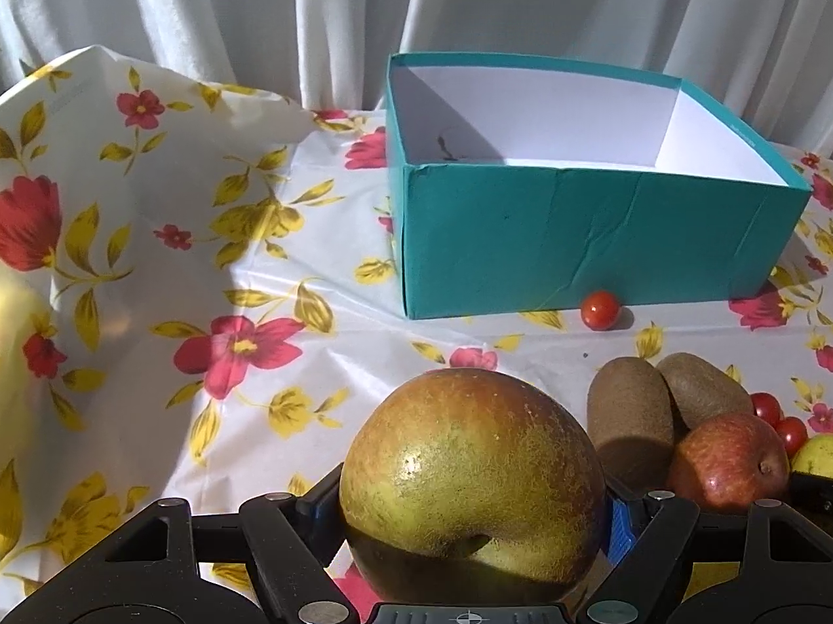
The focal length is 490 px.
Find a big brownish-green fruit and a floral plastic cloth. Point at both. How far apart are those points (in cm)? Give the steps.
Big brownish-green fruit: pixel (471, 489), depth ~ 9.7 cm
Floral plastic cloth: pixel (172, 294), depth ~ 29.8 cm
Gap across the image ~ 21.7 cm
Depth gap = 29.8 - 9.7 = 20.1 cm
Total distance = sqrt(gap across the image**2 + depth gap**2) = sqrt(21.7**2 + 20.1**2) = 29.6 cm
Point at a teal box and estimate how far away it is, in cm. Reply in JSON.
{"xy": [544, 182], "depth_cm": 24.3}
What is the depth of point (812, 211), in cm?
47.5
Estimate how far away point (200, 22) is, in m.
0.348
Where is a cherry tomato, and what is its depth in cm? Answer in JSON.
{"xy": [598, 309], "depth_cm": 30.2}
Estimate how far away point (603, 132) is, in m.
0.440
